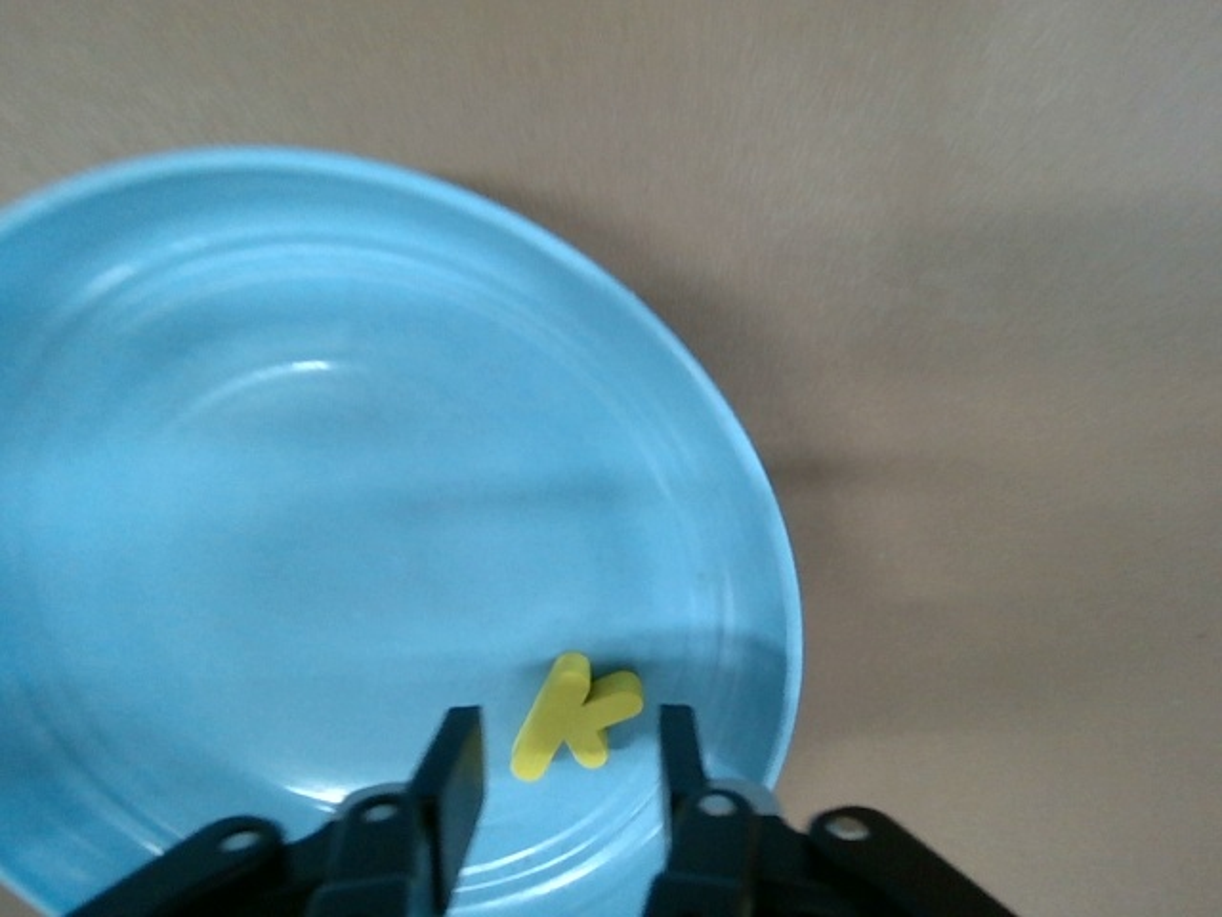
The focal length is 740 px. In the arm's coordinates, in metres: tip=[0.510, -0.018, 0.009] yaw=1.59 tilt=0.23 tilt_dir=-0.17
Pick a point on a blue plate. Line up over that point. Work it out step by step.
Blue plate: at (354, 453)
Going straight down, the gripper lands at: (573, 729)
Offset right in the picture ≈ -0.046 m
Offset up in the picture ≈ 0.064 m
Picture right, in the arm's axes = (cos(yaw), sin(yaw)) = (cos(1.59), sin(1.59)) = (-0.019, 1.000)
Picture up, in the arm's axes = (-sin(yaw), cos(yaw)) = (-1.000, -0.019)
Move = offset right × picture right + offset up × picture up = -0.046 × (-0.019, 1.000) + 0.064 × (-1.000, -0.019) = (-0.063, -0.047) m
Target = tip + move = (0.510, -0.018) + (-0.063, -0.047) = (0.447, -0.065) m
Distance to move = √((-0.063)² + (-0.047)²) = 0.079 m
Lined up before moving (within 0.02 m)? 0.079 ≥ 0.02, so no
